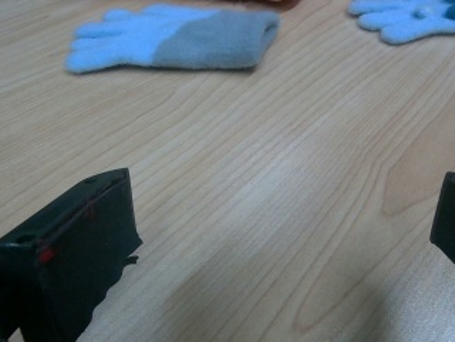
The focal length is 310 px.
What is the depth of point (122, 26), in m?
0.208
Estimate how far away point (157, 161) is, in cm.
14.7
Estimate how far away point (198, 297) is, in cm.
10.9
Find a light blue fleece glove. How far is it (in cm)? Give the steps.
Position in the image: (171, 36)
Endpoints: (75, 40), (275, 33)
Apparent size = sqrt((275 - 75)**2 + (40 - 33)**2) = 200 px
Real size ~ 13.5 cm
Distance = focal length * real size / apparent size = 310 * 13.5 / 200 = 20.9 cm
